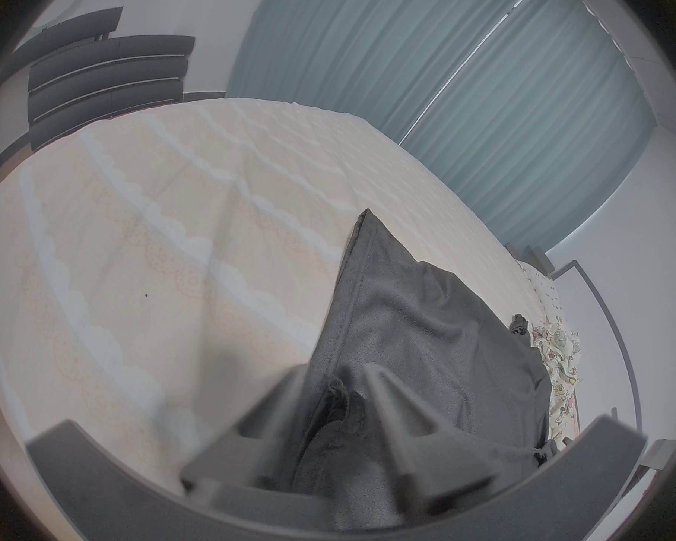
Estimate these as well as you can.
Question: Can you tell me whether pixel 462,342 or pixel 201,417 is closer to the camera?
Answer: pixel 201,417

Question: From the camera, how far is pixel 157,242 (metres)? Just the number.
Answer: 0.09

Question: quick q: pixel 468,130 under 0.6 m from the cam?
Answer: No

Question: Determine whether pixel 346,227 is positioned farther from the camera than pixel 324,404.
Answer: Yes

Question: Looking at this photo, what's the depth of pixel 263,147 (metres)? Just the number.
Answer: 0.22

